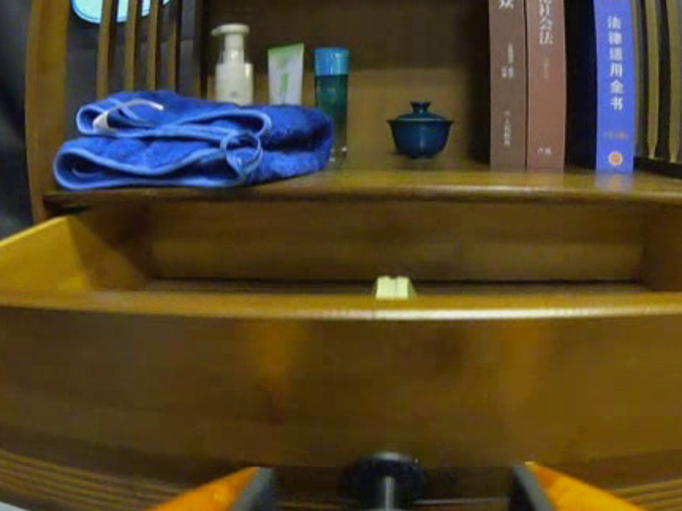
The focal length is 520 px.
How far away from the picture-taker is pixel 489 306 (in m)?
0.138

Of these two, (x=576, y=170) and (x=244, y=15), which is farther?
(x=244, y=15)

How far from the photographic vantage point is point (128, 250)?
0.445 m

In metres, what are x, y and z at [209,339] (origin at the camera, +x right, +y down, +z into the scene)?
(-0.039, 0.028, 0.147)

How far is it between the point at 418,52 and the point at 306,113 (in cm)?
28.7

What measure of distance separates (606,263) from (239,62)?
456 mm

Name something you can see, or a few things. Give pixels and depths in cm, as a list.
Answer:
- wooden countertop (481, 185): 31.1 cm
- folded blue towel (193, 141): 33.2 cm
- wooden drawer (386, 378): 14.4 cm
- dark blue lidded cup (420, 130): 52.0 cm

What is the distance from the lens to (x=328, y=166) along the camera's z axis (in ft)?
1.529

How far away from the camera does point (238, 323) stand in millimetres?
145

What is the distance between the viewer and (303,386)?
0.148 metres

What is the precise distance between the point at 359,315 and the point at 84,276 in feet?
1.027

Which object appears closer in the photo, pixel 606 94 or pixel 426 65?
pixel 606 94

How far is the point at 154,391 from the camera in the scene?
0.155 m

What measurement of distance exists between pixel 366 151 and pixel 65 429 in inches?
21.79

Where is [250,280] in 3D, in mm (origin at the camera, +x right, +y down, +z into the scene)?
(-85, 27, 480)

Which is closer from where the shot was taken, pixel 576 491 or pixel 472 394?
pixel 576 491

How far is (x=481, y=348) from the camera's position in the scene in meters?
0.138

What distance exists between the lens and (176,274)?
49.1 cm
